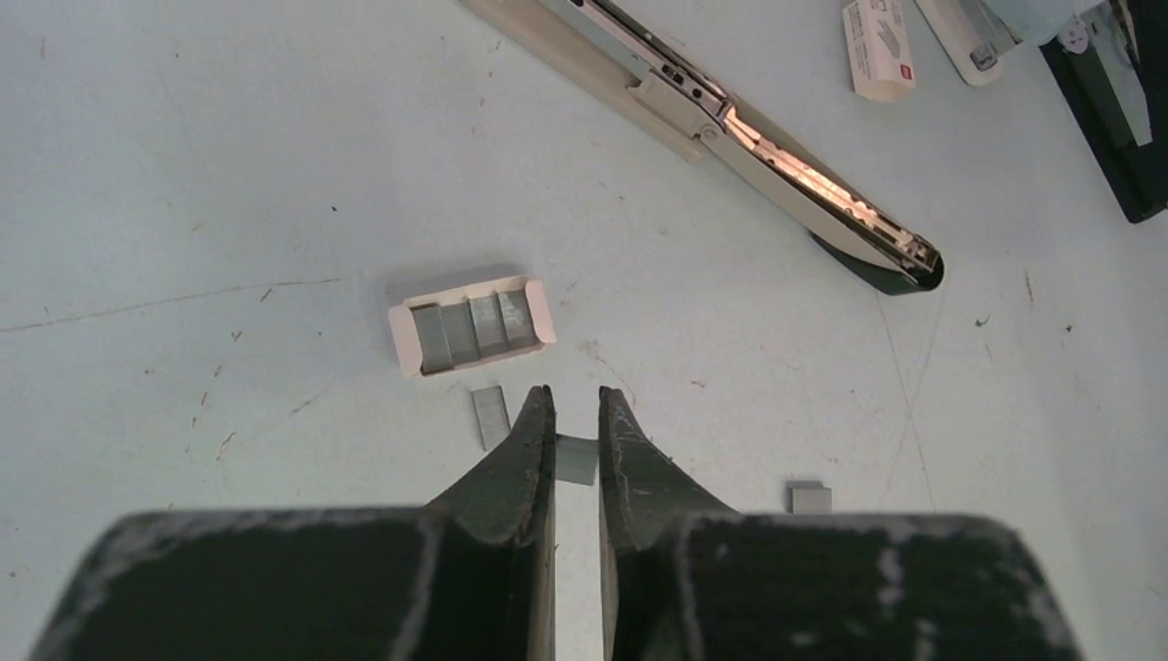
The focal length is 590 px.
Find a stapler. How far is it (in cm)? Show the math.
Location: (581, 35)
Edge pixels: (689, 160), (732, 96)
Apparent span = √((732 - 689)² + (160 - 96)²) = 77 px
Real span ≈ 3.6 cm
Distance = focal length · real span / apparent span = 590 · 3.6 / 77 = 27.6 cm
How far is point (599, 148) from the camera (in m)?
0.291
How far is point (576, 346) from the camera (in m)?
0.272
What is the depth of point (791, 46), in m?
0.335
